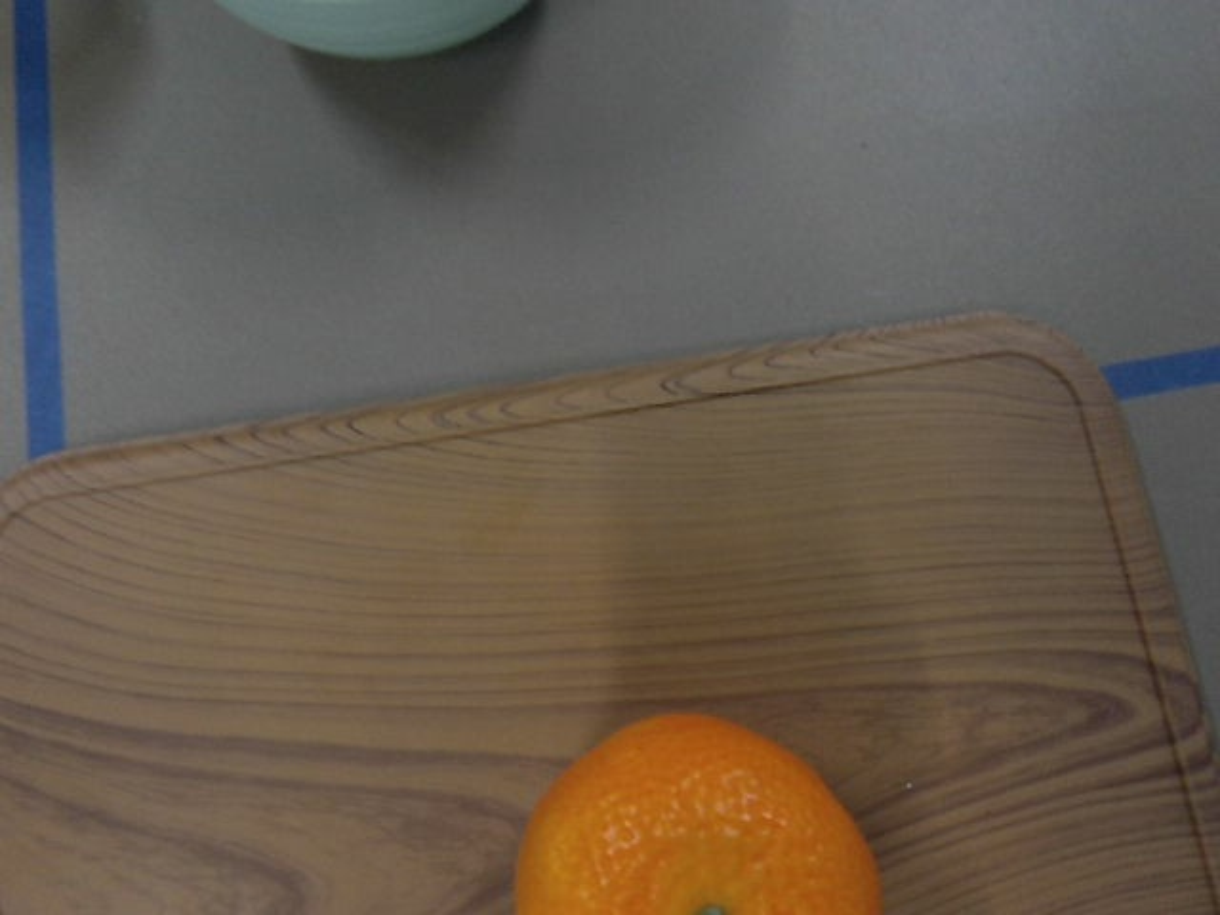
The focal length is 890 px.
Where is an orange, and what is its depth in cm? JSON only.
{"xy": [689, 814], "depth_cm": 16.2}
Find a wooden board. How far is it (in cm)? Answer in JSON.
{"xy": [311, 652], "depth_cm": 21.7}
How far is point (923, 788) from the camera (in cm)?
21.0
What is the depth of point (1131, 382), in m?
0.239
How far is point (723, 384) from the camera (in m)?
0.233
